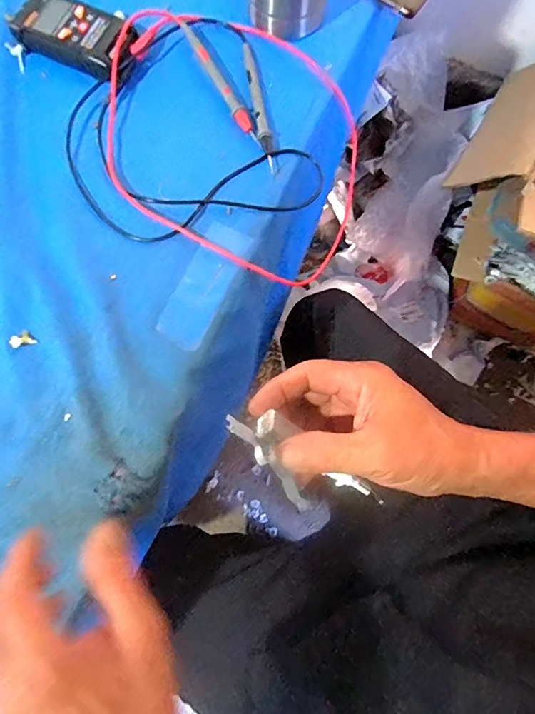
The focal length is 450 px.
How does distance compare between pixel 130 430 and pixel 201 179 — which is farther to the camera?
pixel 201 179

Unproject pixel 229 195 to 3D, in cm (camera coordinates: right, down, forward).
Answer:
(-3.5, -14.8, 41.1)

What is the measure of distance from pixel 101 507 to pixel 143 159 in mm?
310

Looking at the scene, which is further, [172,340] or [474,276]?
[474,276]

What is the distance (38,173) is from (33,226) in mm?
57

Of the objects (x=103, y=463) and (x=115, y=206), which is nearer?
(x=103, y=463)

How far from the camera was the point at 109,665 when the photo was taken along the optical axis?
0.228 meters

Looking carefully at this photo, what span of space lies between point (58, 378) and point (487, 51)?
2.943ft

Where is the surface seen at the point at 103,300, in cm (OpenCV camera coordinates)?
(-14.0, -4.8, 38.3)

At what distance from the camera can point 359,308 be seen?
0.624m

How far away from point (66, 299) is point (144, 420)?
0.124 metres

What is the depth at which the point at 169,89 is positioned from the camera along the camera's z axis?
0.431 m

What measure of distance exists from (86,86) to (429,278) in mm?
773

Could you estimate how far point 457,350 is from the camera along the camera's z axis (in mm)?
1034

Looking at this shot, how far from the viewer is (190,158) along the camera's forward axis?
421 mm

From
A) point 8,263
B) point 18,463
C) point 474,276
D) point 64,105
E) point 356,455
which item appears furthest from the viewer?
point 474,276

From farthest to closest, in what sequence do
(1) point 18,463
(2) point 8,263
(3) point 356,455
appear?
1. (2) point 8,263
2. (1) point 18,463
3. (3) point 356,455

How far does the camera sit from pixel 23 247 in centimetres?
39.7

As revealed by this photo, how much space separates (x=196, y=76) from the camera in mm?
433

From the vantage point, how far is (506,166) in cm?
84.8

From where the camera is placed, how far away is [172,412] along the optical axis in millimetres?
377

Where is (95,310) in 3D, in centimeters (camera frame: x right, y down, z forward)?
(-14.6, -4.0, 38.1)

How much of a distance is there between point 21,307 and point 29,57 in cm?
25.9
